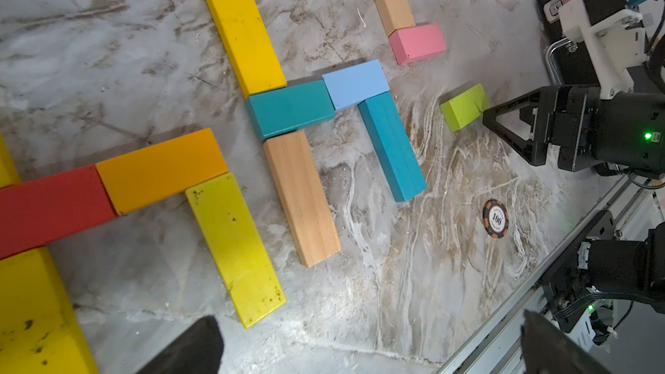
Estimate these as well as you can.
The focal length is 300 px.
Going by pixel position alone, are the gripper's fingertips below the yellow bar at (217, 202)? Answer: yep
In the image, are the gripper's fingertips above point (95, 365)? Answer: yep
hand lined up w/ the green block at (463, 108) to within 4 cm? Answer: nope
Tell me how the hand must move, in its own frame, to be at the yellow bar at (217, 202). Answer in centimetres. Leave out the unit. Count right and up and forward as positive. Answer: (-9.5, -2.1, 9.6)
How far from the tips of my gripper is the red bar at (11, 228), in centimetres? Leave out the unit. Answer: 17.8
